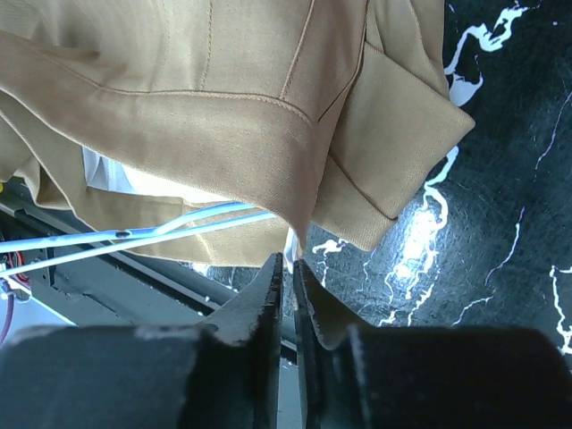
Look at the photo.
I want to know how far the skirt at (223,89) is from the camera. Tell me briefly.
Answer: Looks like 5.5 inches.
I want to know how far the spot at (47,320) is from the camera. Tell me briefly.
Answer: Looks like 18.7 inches.
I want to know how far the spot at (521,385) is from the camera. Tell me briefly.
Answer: Looks like 1.2 inches.
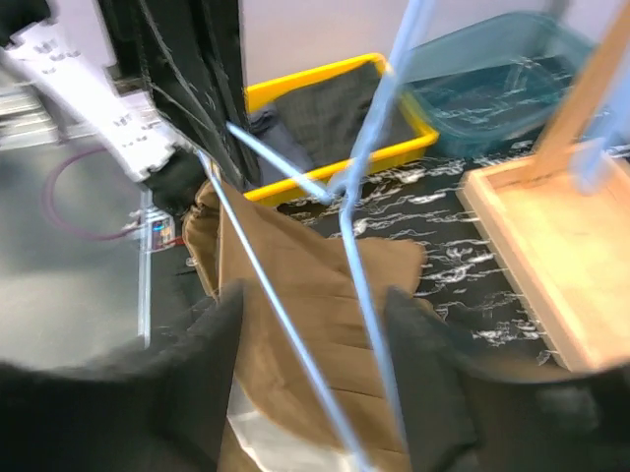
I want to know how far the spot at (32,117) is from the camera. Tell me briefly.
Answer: Looks like 29.6 inches.
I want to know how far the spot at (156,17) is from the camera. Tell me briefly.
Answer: Looks like 6.8 inches.
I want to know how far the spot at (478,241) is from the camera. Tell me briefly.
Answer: Looks like 23.5 inches.
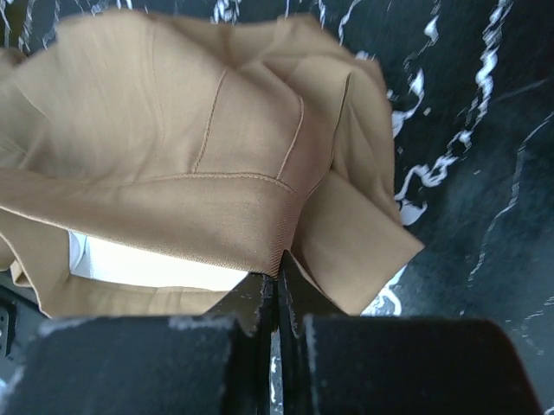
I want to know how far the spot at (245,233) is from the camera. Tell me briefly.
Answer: Looks like 5.3 inches.
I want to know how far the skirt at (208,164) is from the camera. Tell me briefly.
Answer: Looks like 6.7 inches.
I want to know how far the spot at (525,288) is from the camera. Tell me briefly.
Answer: Looks like 8.4 inches.
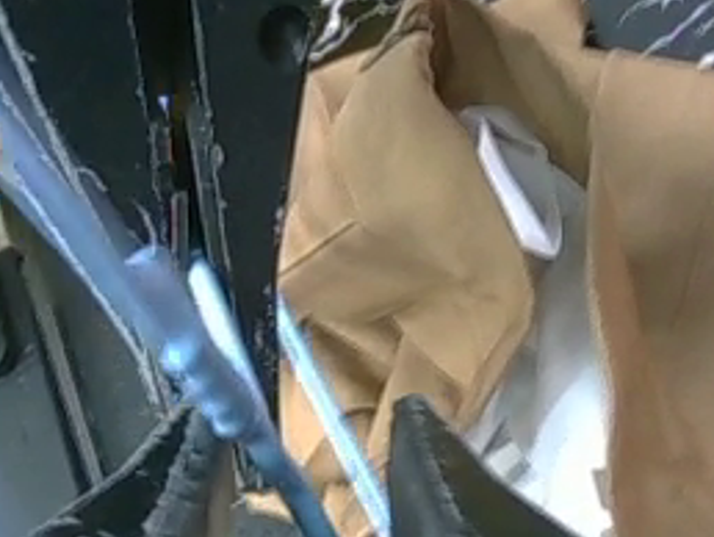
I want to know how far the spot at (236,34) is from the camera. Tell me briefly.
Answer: Looks like 5.9 inches.
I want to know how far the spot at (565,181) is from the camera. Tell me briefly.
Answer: Looks like 14.3 inches.
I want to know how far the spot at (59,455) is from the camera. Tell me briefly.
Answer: Looks like 17.6 inches.
